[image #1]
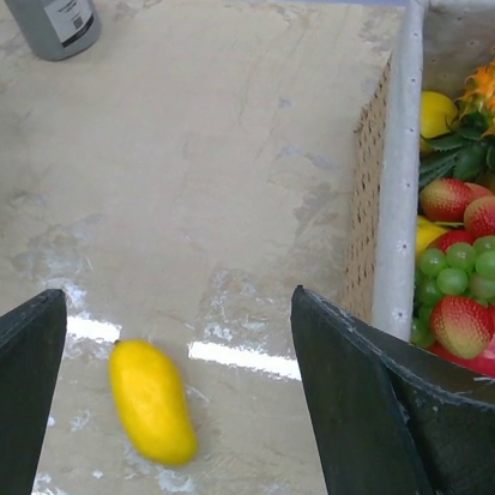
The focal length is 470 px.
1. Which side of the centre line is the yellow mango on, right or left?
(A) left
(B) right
(A)
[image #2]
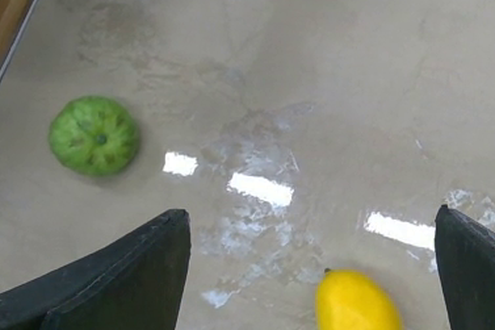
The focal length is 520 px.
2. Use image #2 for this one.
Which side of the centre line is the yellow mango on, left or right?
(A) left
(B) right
(B)
